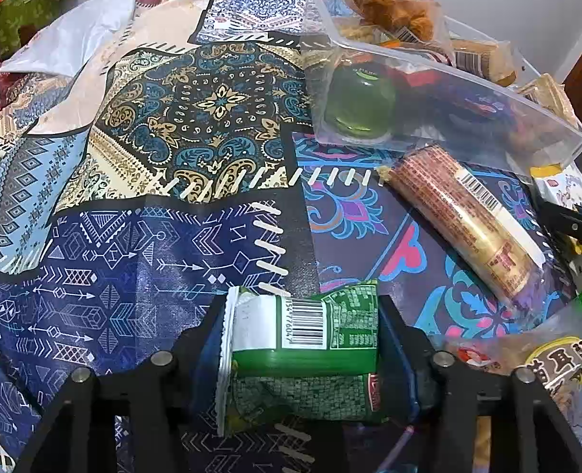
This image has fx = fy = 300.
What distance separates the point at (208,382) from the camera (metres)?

0.078

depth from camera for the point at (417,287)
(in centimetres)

12.8

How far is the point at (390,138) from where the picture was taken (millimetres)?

169

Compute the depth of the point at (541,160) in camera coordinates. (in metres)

0.180

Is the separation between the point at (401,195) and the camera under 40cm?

Yes

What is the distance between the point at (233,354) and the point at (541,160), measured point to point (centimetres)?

27.2

